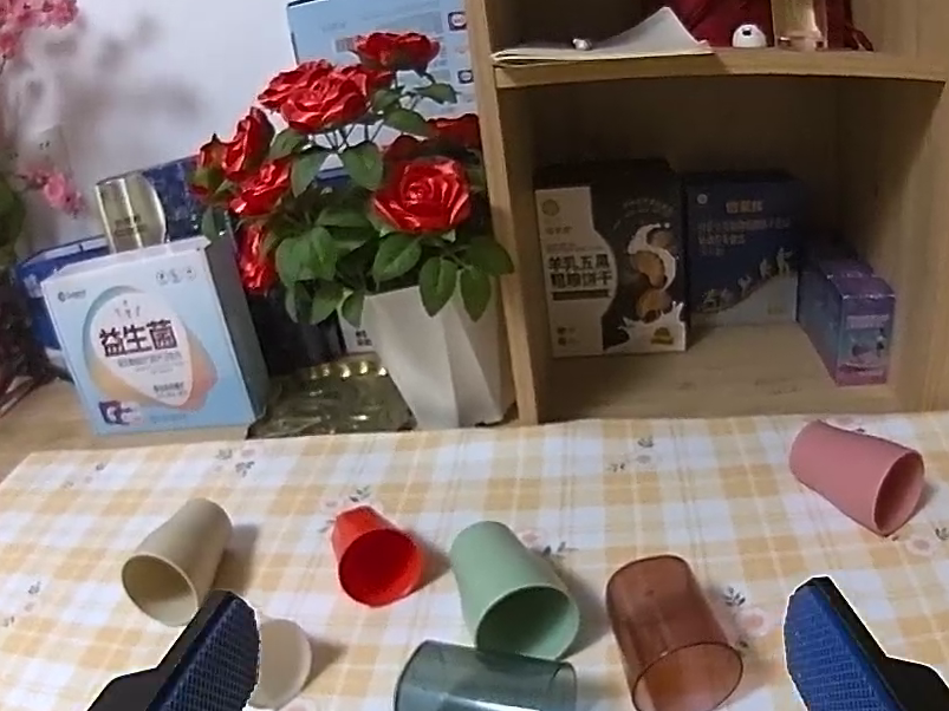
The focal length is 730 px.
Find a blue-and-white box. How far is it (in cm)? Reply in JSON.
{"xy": [156, 331], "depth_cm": 83.4}
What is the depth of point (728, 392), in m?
0.819
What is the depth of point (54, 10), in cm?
71.6
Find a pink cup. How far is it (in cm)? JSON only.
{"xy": [871, 480], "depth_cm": 51.6}
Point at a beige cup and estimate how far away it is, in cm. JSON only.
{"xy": [169, 575], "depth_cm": 55.4}
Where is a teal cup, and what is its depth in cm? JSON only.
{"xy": [483, 565], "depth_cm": 48.3}
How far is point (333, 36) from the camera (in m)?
0.833
